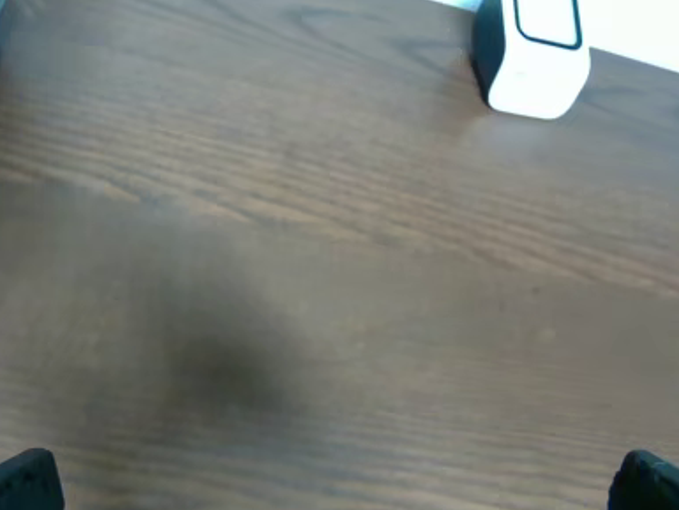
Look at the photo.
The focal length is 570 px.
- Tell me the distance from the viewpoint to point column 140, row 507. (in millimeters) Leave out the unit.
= 270
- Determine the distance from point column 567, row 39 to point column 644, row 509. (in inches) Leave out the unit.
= 20.3
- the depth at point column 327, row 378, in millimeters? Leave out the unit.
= 338
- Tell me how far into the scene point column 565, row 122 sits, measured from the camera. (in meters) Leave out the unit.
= 0.565
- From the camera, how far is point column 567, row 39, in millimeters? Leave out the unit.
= 519
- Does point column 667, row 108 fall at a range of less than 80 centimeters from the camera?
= Yes
